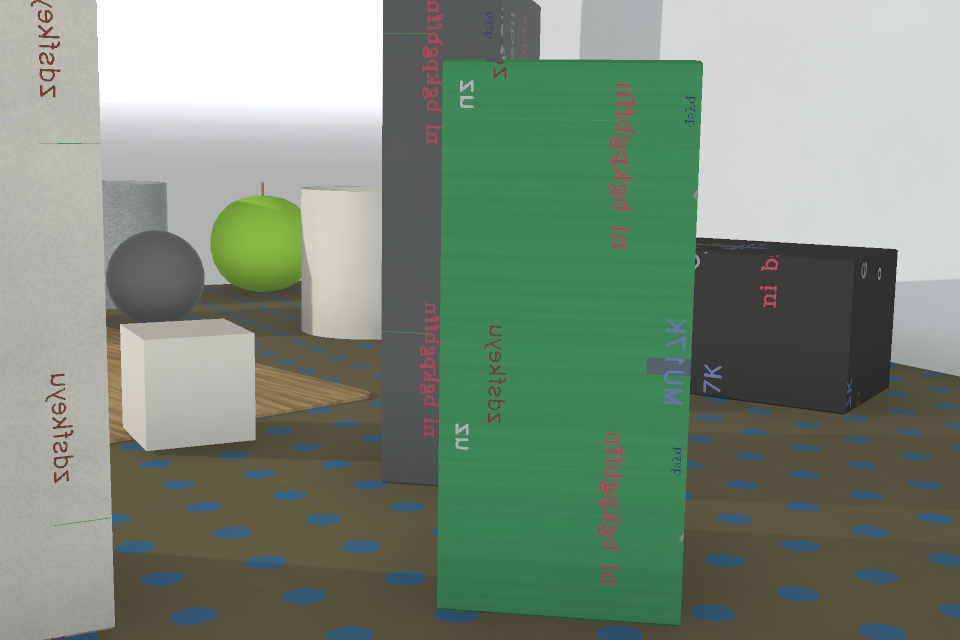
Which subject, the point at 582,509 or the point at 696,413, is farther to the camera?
the point at 696,413

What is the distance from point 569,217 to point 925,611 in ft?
0.466

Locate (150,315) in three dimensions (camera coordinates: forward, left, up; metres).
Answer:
(0.758, 0.204, 0.003)

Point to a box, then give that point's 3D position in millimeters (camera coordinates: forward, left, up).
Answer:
(566,335), at (304, -21, -4)

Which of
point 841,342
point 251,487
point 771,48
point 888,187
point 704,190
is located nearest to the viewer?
point 251,487

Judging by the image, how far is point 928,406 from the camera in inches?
22.83

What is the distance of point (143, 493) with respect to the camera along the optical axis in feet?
1.377

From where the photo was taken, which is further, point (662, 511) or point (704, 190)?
point (704, 190)

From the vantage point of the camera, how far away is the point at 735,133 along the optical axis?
80.0cm

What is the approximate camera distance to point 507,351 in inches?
12.07

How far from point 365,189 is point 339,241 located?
0.271ft

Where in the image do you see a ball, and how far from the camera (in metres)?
[155, 277], 0.747 metres

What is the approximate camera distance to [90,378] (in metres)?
0.292

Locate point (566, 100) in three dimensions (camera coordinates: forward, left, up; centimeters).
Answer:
(29.6, -2.1, 5.3)

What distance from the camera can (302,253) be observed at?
2.518ft

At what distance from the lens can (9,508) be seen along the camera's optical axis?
287mm

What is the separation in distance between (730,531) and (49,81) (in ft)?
0.791

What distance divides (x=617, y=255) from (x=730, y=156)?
53.1cm

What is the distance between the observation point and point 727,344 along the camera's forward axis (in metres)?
0.585
